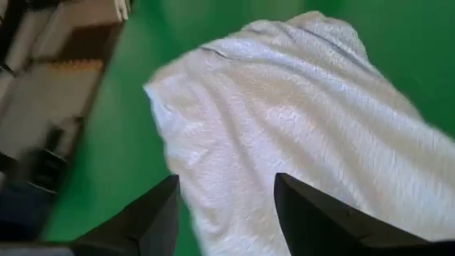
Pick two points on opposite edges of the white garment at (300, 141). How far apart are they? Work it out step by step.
Real size ≈ 24.1 cm
Opposite edges: (172, 169), (420, 116)
Apparent size = √((420 − 172)² + (169 − 116)²) = 254 px
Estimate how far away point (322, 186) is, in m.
0.227
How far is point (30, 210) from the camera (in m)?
0.307
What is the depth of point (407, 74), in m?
0.269
